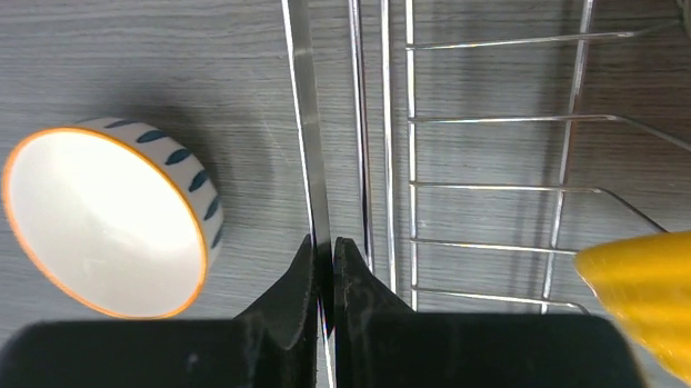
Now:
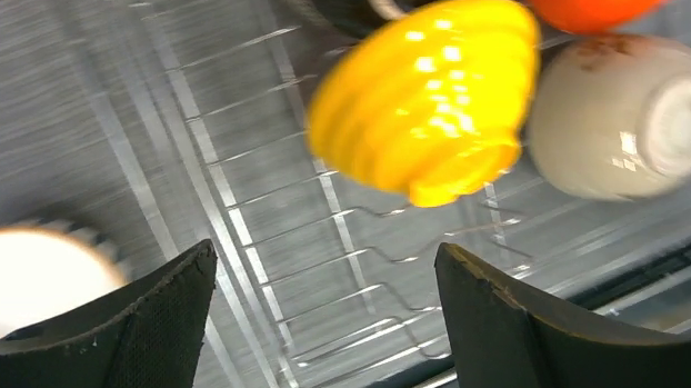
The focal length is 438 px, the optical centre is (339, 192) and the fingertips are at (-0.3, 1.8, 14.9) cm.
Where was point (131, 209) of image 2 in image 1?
[252, 149]
